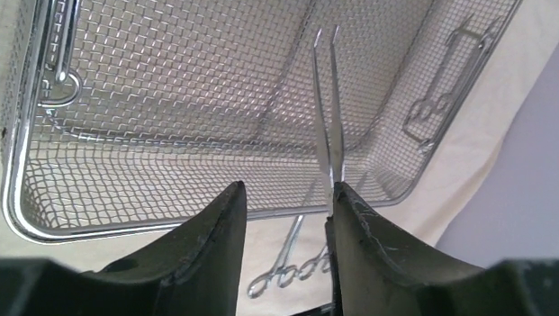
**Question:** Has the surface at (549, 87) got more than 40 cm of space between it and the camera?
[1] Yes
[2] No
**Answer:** 1

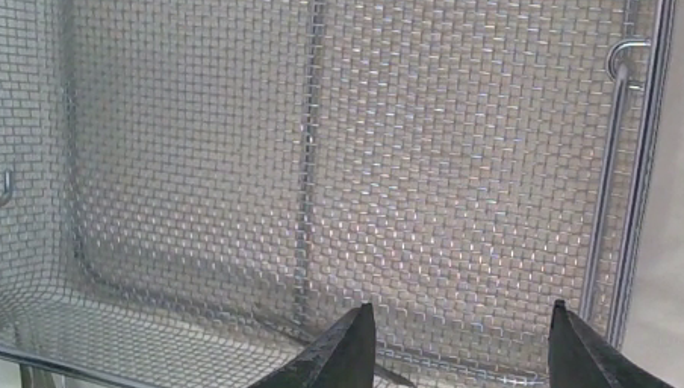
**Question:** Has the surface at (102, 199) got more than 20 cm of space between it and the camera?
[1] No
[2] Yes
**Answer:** 2

